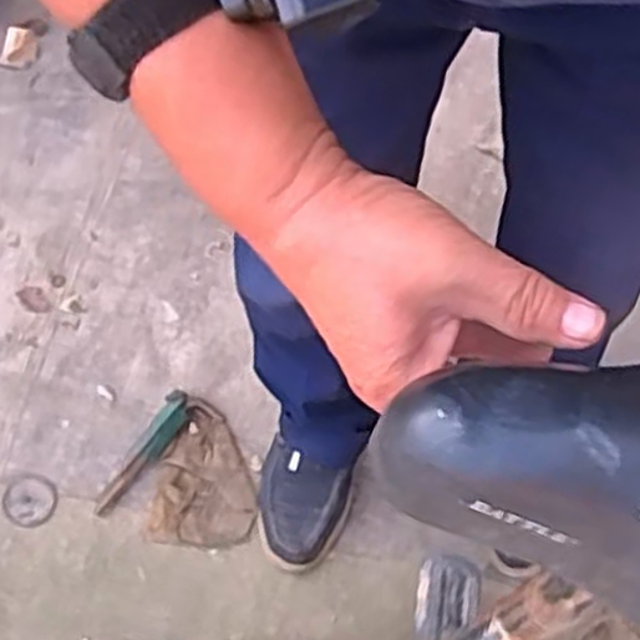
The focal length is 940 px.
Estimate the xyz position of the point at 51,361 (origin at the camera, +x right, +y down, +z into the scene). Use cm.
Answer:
(-32.0, 5.2, 113.0)

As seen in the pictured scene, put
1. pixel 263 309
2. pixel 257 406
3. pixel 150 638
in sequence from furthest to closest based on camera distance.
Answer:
pixel 257 406 → pixel 150 638 → pixel 263 309

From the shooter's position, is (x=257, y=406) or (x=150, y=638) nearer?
(x=150, y=638)

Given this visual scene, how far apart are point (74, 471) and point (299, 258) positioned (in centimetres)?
81.1

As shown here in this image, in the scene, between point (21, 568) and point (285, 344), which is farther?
point (21, 568)

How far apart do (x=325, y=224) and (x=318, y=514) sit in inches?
28.52

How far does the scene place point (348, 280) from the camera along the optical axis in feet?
1.09

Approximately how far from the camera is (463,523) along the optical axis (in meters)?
0.30

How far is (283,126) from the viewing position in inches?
13.11

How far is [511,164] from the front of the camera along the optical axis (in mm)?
711

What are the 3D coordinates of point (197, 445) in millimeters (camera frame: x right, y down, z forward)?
(-142, 147, 1085)

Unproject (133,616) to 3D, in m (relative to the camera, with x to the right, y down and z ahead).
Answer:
(-0.199, 0.320, 0.989)

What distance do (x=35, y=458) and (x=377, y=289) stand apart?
2.776 ft

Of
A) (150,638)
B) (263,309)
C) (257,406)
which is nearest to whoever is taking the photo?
(263,309)

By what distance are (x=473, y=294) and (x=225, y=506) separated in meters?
0.77

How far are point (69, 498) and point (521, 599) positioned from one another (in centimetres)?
74.4

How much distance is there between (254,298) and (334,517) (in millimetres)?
347

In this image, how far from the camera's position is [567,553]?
11.69 inches

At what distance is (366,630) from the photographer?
98.9 centimetres

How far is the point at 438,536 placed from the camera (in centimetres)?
103.7

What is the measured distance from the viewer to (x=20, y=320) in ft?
3.76

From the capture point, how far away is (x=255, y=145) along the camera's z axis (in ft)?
1.08
